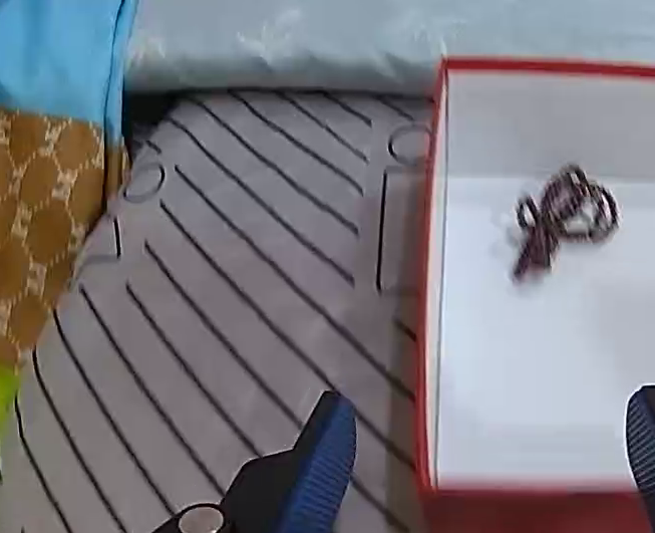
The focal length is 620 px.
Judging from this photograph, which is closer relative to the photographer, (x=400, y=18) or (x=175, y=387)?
(x=175, y=387)

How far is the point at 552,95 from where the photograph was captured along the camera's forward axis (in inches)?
9.60

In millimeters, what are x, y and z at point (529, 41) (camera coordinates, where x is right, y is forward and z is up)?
(101, 294, 118)

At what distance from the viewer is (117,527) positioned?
0.640 ft

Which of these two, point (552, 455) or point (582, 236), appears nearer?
point (552, 455)

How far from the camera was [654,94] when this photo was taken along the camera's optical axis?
23.2 centimetres

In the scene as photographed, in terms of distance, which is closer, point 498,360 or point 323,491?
point 323,491

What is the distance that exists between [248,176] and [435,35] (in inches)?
4.77

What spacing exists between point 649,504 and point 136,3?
1.304 feet

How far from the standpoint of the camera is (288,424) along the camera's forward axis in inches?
8.46

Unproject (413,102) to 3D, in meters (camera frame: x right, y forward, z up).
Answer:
(0.045, 0.324, 0.088)

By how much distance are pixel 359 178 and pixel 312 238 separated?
0.042 m

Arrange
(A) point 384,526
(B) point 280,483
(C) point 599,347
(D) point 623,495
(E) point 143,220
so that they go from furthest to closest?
(E) point 143,220
(C) point 599,347
(A) point 384,526
(D) point 623,495
(B) point 280,483

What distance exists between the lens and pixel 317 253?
26.4cm

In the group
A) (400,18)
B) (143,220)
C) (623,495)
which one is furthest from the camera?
(400,18)

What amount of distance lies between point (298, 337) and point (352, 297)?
0.091 feet

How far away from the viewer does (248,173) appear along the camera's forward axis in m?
0.305

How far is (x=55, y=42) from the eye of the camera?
13.03 inches

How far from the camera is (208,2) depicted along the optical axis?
0.358 meters

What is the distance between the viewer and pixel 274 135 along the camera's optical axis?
321 millimetres

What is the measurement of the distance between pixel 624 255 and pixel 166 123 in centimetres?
25.9

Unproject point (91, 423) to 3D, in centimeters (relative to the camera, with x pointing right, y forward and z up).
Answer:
(-9.4, 22.3, -6.0)

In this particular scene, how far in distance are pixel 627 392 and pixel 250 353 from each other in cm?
14.2
